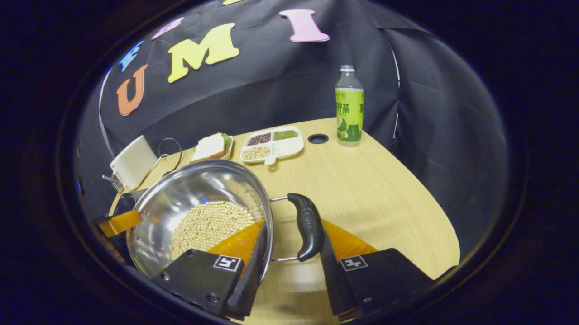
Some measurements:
**Question:** Distance from camera: which is greater, pixel (256, 128) or pixel (352, 125)?
**Answer:** pixel (256, 128)

**Question:** Quick one: depth of pixel (366, 69)?
**Answer:** approx. 45.6 cm

**Question:** Pixel (239, 92) nearer to the lens than pixel (259, 248)?
**Answer:** no

**Question:** Depth to pixel (272, 153), please.
**Answer:** approx. 33.2 cm

